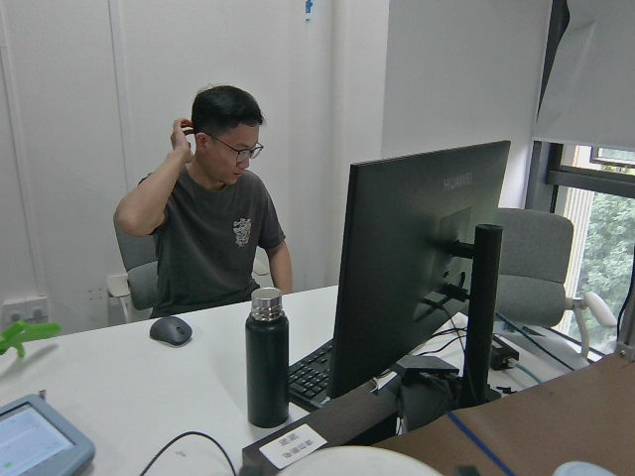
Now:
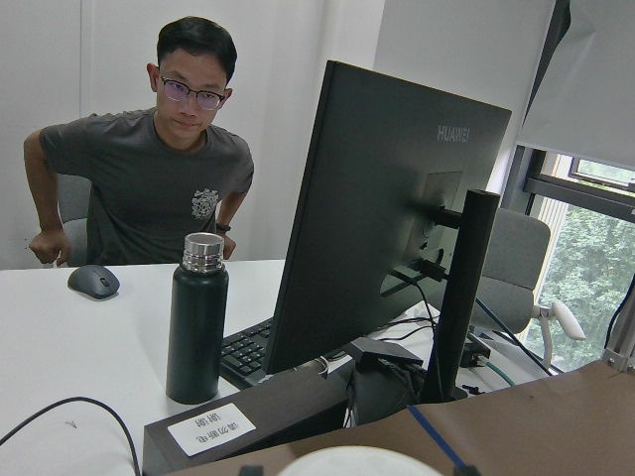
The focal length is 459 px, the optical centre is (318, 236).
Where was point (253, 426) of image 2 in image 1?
[325, 441]
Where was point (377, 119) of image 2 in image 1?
[391, 193]
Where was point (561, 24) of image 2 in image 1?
[561, 19]
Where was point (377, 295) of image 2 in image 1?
[411, 322]
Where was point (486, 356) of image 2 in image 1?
[515, 358]
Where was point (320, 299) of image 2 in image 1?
[365, 335]
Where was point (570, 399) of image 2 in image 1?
[586, 391]
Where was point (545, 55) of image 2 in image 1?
[549, 50]
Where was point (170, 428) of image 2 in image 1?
[261, 449]
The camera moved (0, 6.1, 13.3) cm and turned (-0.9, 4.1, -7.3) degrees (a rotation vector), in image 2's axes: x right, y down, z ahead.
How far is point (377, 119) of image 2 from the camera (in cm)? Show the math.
Same point in image 1: (391, 193)
Lens distortion: small
Corrected for the turn = (391, 193) rotated by (0.9, -4.1, 7.3) degrees = (363, 194)
Disparity in y = 194 - 119 = 75 px
Pixels from centre = 194 - 236 = -42 px
Depth = (focal length * move down - pixels from centre * move ahead) / disparity = (459 * 6.1 - (-42) * 13.3) / 75 = (2799.9 - (-558.6)) / 75 = 3358.5 / 75 = 44.8 cm
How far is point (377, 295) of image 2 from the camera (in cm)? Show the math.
Same point in image 1: (411, 322)
Lens distortion: small
Corrected for the turn = (411, 322) rotated by (0.9, -4.1, 7.3) degrees = (366, 323)
Disparity in y = 323 - 295 = 28 px
Pixels from centre = 323 - 236 = 87 px
Depth = (focal length * move down - pixels from centre * move ahead) / disparity = (459 * 6.1 - 87 * 13.3) / 28 = (2799.9 - 1157.1) / 28 = 1642.8 / 28 = 58.7 cm
